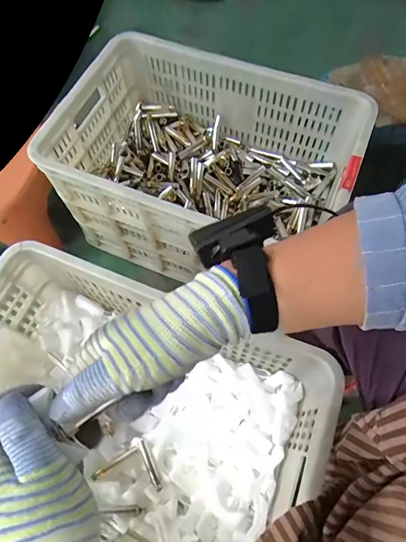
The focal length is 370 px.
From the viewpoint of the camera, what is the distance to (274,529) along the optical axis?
0.417m

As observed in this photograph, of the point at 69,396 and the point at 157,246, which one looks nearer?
the point at 69,396

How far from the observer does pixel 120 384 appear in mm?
246

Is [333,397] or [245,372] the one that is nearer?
[333,397]

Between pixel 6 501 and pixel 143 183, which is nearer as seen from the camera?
pixel 6 501

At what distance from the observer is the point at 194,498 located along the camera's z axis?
0.574 meters

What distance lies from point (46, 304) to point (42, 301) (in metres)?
0.011

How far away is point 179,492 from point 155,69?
2.614ft

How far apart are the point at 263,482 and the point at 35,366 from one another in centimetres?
42.6

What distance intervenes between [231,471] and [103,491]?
0.210 meters

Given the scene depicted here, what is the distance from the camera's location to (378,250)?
0.262 metres

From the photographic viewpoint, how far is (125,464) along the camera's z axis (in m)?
0.635

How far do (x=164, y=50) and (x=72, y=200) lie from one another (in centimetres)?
33.8

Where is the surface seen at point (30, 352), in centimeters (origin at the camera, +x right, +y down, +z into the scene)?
(-31.0, 14.6, 66.6)

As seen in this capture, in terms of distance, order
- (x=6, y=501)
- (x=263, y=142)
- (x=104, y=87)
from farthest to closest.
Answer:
1. (x=263, y=142)
2. (x=104, y=87)
3. (x=6, y=501)

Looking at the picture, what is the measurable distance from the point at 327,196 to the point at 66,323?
1.860ft

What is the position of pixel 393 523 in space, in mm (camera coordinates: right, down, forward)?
(170, 226, 331)

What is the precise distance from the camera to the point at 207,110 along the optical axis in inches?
31.60

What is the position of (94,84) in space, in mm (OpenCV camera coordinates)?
(-209, -356, 710)

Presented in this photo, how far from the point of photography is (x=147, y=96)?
83.1 cm

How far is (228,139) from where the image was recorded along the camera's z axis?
83.6cm

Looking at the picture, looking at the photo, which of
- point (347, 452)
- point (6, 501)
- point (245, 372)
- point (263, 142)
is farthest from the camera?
point (263, 142)

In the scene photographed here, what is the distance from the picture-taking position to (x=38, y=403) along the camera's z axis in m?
0.270
